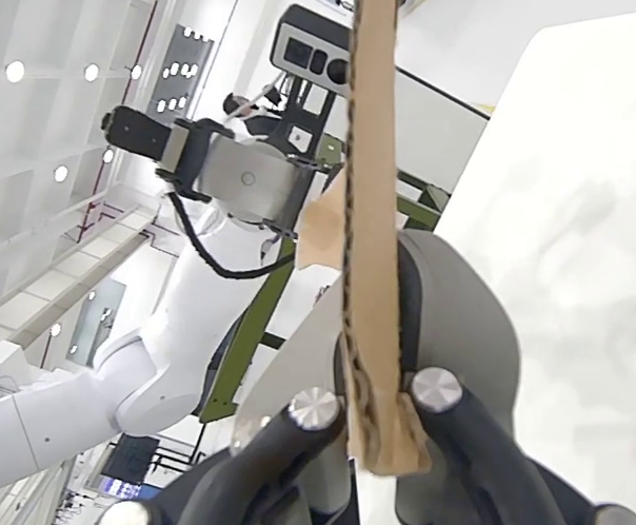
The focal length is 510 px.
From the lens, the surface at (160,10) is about 659.5cm away.
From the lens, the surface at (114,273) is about 655.4cm away.
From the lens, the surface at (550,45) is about 53.1cm away.
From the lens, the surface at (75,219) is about 694.3cm away.
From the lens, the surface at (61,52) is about 574.3cm away.
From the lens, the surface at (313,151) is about 39.2cm away.
